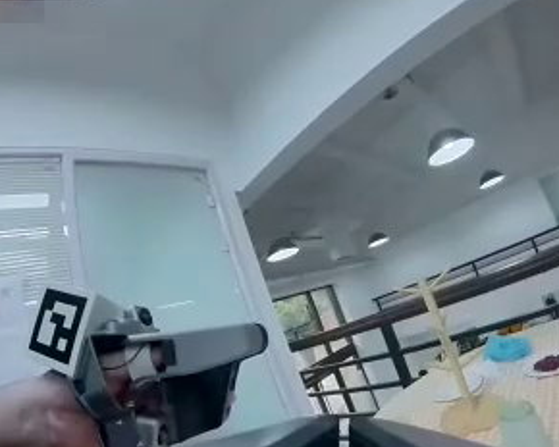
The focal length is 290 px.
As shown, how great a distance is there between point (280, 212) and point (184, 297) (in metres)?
4.382

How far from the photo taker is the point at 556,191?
15.457ft

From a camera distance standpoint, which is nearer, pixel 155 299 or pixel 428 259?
pixel 155 299

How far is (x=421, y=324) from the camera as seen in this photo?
21.182ft

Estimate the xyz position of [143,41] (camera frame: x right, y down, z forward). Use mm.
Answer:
(-1164, -1517, 2290)

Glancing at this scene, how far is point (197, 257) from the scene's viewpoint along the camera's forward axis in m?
1.837

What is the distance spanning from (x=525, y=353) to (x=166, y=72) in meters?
2.908

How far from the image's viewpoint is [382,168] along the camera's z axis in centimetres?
555.1

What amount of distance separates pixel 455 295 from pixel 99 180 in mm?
2012

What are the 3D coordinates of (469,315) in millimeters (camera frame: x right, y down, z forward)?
(4594, 2151, 5872)

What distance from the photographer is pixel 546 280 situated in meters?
4.668

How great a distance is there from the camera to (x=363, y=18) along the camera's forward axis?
150.7 cm

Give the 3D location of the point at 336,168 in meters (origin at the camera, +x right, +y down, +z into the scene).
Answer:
(0.997, -1.008, 5.239)

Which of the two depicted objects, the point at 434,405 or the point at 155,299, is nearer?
the point at 434,405

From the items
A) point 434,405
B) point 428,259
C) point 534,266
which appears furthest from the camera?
point 428,259

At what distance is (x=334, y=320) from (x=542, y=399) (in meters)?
7.011

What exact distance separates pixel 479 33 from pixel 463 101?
4.803ft

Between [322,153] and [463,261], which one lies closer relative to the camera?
[322,153]

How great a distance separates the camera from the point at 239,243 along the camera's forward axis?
2.029m

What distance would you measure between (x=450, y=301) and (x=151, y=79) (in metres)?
2.569

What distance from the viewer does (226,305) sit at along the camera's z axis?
1.789 meters

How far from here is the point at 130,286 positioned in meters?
1.506

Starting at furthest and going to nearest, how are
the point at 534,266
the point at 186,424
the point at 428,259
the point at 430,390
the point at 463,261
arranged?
1. the point at 428,259
2. the point at 463,261
3. the point at 534,266
4. the point at 430,390
5. the point at 186,424
